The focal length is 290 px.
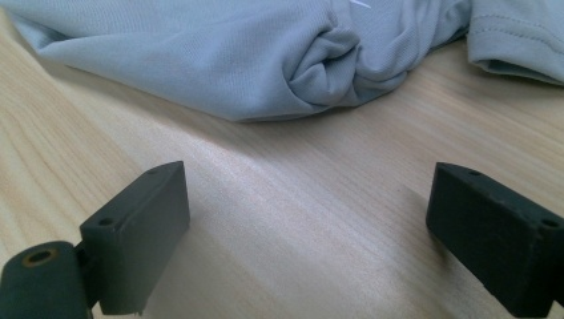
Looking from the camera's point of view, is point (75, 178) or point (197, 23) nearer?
point (75, 178)

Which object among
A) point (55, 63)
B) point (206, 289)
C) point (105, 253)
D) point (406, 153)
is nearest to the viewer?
point (105, 253)

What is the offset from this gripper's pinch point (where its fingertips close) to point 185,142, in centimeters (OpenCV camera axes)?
(-4.8, -1.5, 0.5)

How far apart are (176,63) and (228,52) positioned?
0.067ft

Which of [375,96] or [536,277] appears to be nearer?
[536,277]

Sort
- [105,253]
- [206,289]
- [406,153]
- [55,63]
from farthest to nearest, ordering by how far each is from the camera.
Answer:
[55,63] → [406,153] → [206,289] → [105,253]

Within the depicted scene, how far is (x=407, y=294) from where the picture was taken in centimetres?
9.0

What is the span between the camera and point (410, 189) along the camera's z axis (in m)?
0.108

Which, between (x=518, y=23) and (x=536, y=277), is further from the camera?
(x=518, y=23)

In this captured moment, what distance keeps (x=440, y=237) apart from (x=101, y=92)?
0.483 ft

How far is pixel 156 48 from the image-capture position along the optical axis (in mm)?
108

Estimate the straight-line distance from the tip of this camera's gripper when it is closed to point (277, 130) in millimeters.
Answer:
24

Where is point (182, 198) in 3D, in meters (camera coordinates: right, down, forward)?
(-0.029, 0.012, 0.087)

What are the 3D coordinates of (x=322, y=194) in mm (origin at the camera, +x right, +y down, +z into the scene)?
(15, 13, 107)

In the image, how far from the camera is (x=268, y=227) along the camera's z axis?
0.101 meters

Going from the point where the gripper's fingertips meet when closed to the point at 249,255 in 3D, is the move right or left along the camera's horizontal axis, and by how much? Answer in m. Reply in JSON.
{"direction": "left", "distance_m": 0.020}

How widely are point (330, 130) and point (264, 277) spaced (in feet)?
0.205

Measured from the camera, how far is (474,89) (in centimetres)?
13.0

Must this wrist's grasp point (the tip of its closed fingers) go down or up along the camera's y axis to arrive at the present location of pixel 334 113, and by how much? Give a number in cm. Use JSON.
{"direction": "up", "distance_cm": 2.8}

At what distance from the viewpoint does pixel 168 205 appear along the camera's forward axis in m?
0.078

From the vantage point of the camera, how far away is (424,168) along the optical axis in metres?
0.112

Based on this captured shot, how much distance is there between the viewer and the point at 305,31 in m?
0.096

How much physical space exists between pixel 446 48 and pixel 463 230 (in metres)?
0.107

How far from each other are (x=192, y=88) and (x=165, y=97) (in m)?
0.017

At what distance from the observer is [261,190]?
0.108 m

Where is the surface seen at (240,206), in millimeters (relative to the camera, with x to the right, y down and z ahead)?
(-15, 17, 105)

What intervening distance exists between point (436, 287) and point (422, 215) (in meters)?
0.024
